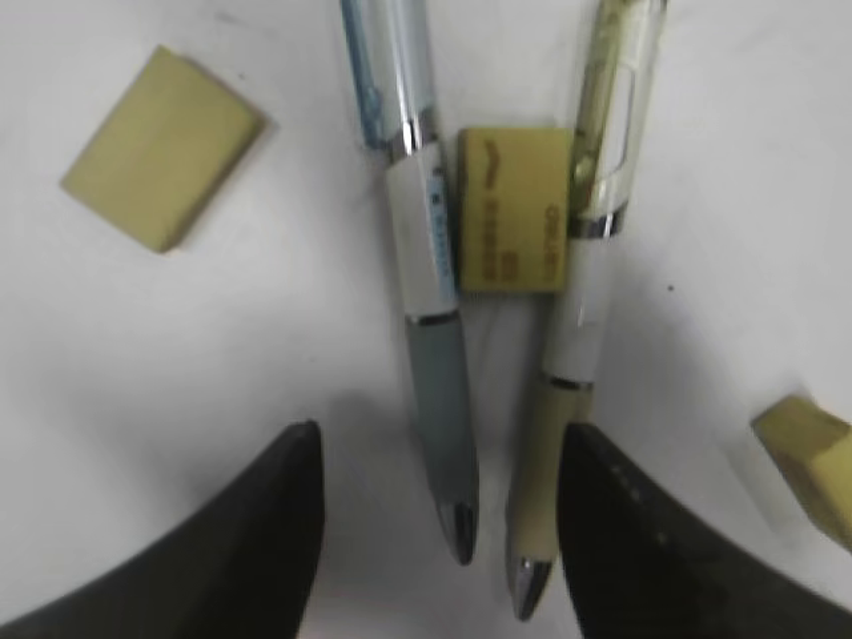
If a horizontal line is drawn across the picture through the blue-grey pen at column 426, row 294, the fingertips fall below it.
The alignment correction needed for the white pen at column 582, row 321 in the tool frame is 31mm right and 19mm up.
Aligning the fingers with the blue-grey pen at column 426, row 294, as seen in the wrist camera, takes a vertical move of 27mm up.
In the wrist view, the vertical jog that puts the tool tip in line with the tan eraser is 44mm up.
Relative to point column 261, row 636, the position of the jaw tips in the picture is higher.
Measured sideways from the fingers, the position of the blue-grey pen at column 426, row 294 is 3mm left.
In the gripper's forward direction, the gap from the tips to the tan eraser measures 34mm.
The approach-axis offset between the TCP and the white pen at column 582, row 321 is 33mm.
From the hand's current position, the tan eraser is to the right.
